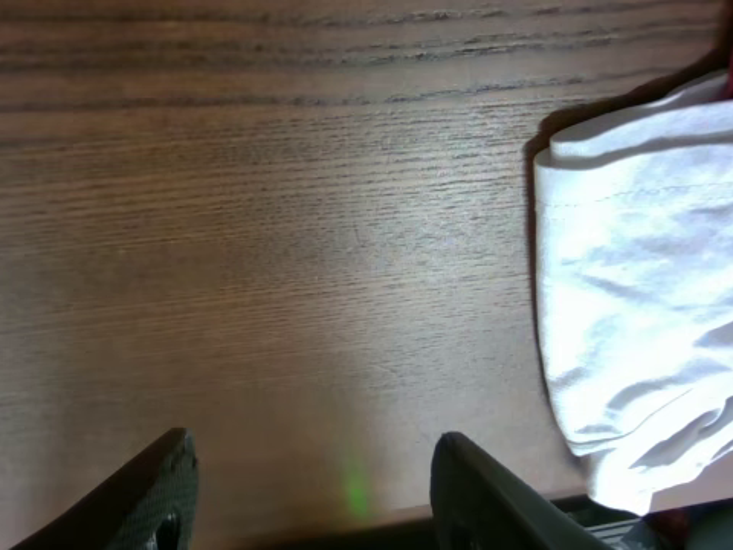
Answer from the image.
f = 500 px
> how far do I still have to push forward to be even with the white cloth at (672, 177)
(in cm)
8.1 centimeters
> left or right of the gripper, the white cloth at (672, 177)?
right
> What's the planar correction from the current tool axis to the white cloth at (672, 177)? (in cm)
right: 11.2 centimeters / up: 3.4 centimeters
